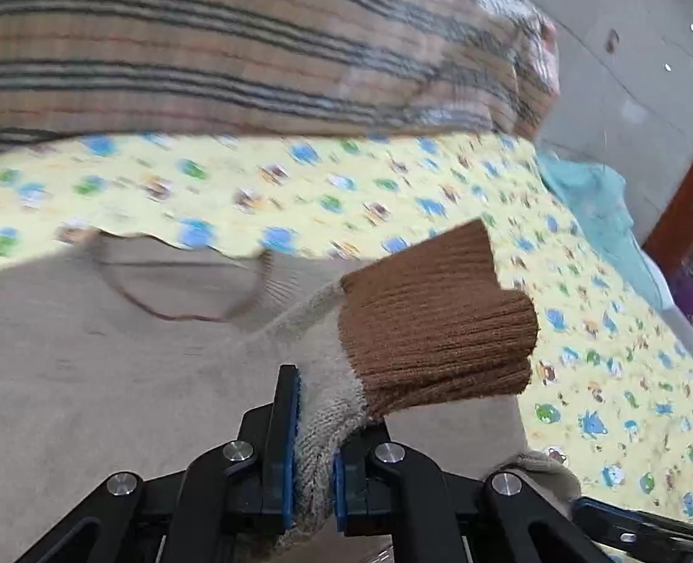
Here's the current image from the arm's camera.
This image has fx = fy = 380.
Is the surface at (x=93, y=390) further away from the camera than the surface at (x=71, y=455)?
Yep.
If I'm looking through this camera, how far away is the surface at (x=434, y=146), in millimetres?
546
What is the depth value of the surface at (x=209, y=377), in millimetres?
238
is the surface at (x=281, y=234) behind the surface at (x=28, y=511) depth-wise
Yep.
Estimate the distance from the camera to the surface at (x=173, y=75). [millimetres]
297
